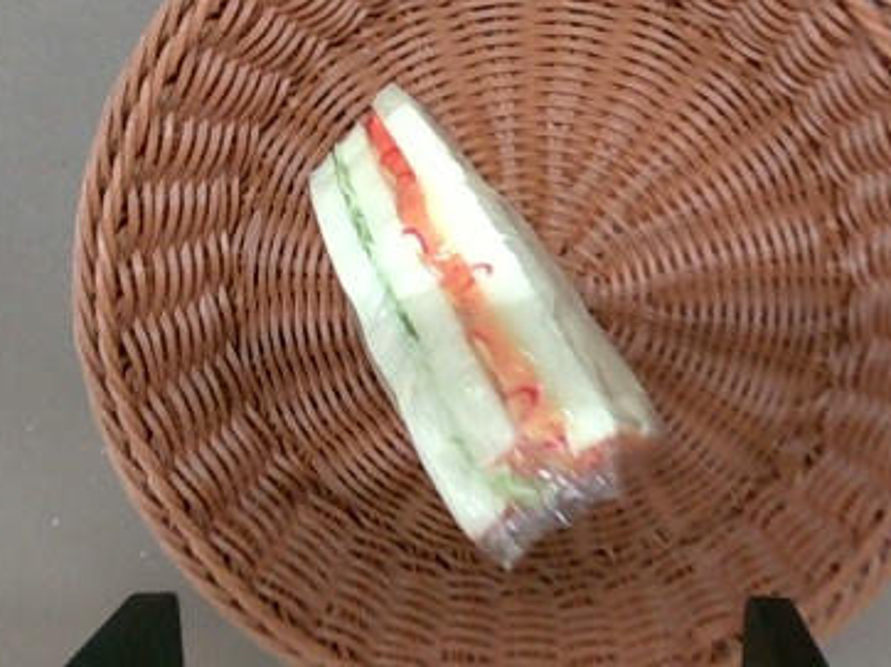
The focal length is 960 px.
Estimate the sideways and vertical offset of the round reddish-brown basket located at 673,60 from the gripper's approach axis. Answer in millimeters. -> Move the gripper 58 mm to the right and 107 mm up.
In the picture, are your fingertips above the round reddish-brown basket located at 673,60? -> No.
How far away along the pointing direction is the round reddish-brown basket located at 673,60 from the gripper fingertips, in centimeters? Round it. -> Around 18 cm forward.
